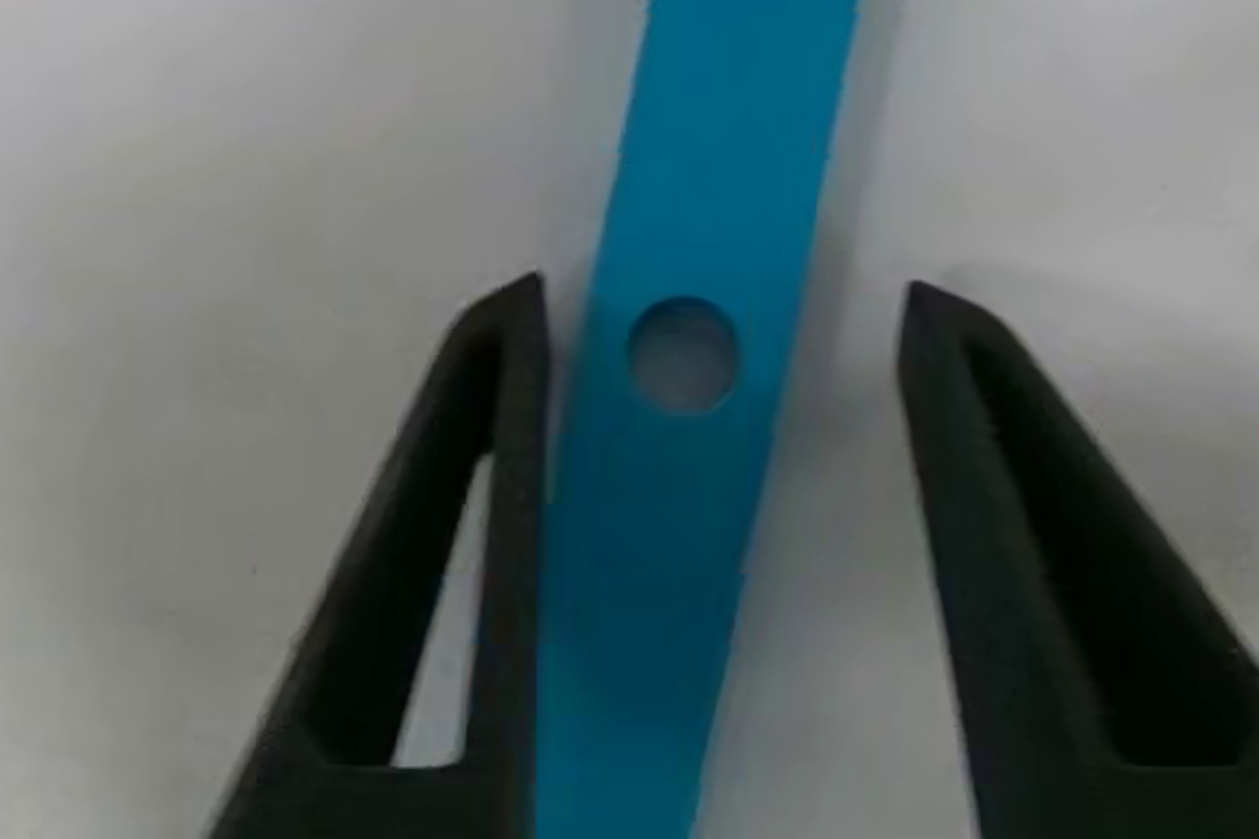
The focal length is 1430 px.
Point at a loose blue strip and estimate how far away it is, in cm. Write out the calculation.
Position in the image: (738, 97)
Endpoints: (577, 334), (787, 378)
Span in pixels = sqrt((787 - 577)**2 + (378 - 334)**2) = 215 px
True span ~ 1.7 cm
Depth = focal length * true span / span in pixels = 1430 * 1.7 / 215 = 11.3 cm
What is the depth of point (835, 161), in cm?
11.6
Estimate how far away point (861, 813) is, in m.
0.11
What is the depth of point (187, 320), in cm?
11.0
